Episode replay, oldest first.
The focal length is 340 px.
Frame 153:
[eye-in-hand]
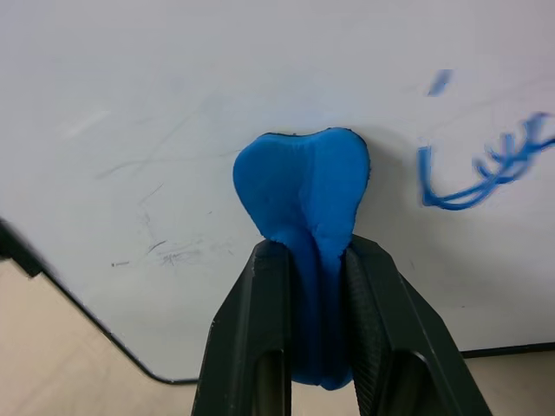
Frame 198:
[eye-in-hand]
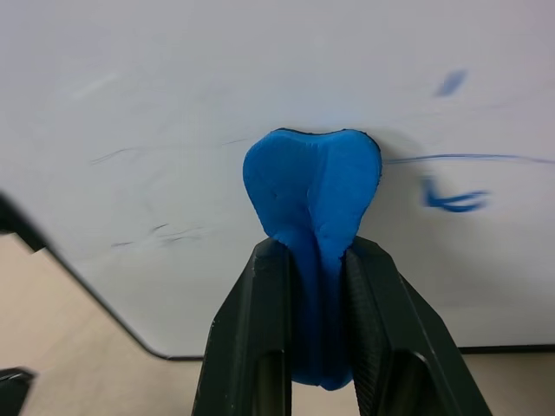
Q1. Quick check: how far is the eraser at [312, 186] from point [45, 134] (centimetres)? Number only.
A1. 8.5

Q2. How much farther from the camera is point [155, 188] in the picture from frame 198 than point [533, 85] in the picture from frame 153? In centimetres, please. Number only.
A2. 3.3

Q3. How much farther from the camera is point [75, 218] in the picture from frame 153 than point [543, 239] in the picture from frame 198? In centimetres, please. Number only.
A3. 2.3

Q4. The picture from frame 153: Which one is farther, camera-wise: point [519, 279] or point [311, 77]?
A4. point [519, 279]

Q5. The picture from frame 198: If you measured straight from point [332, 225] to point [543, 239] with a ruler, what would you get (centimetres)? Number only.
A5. 6.9

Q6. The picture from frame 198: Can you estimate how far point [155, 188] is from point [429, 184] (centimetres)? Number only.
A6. 8.6

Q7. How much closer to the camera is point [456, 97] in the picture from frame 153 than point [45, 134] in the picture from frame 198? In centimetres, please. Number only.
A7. 2.1

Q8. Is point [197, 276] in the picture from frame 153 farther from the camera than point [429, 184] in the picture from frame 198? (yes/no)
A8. Yes

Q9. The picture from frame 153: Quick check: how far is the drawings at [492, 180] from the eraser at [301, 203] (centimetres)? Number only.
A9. 5.5

